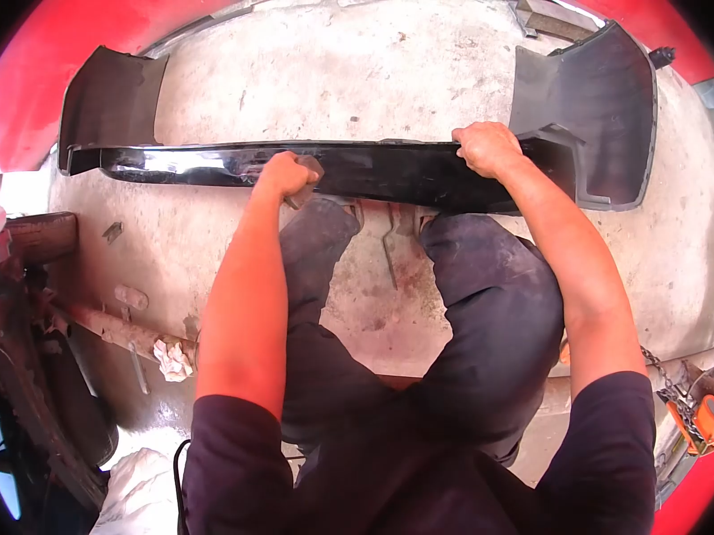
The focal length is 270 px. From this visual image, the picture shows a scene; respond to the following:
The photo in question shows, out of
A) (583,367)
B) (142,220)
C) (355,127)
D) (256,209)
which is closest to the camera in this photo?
(583,367)

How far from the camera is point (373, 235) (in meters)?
0.756

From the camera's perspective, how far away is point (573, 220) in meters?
0.226

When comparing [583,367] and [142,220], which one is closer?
[583,367]

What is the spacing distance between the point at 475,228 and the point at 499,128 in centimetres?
16.5

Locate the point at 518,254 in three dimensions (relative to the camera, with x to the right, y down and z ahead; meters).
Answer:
(0.185, -0.017, 0.273)

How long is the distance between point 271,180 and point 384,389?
37.2cm

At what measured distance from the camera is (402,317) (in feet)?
2.552

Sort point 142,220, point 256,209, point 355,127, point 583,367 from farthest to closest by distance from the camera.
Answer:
1. point 142,220
2. point 355,127
3. point 256,209
4. point 583,367

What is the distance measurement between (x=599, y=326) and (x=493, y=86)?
2.547 ft

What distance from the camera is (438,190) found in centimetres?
50.4

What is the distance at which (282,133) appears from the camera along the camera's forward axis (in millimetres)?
743

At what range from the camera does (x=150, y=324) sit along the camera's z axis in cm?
94.5

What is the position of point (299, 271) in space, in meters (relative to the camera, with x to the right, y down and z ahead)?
(-0.092, 0.006, 0.432)

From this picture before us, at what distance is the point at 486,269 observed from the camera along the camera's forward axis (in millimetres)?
311

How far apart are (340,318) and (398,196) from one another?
1.409 ft

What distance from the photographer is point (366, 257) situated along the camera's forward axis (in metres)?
0.767

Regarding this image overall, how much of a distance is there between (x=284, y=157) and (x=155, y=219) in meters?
0.859

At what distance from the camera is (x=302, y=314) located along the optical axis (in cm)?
40.2

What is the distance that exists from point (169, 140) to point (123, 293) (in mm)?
698

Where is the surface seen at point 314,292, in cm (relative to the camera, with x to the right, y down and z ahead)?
(-7.1, 4.3, 45.6)

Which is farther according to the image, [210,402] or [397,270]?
[397,270]
